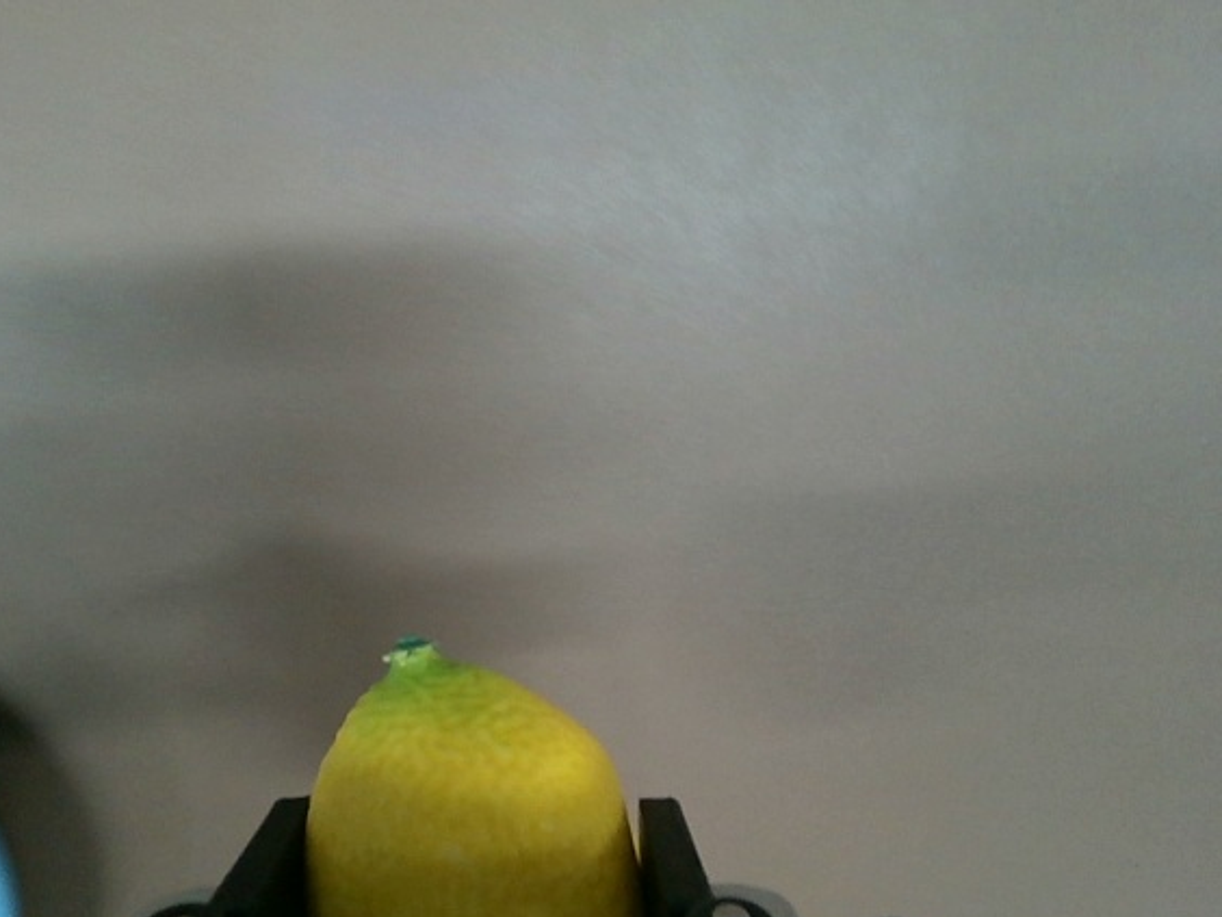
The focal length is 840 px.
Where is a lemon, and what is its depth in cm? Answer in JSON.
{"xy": [473, 868], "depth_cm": 12.3}
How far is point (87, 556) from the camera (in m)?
0.271
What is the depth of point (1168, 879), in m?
0.330
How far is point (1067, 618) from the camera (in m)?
0.294
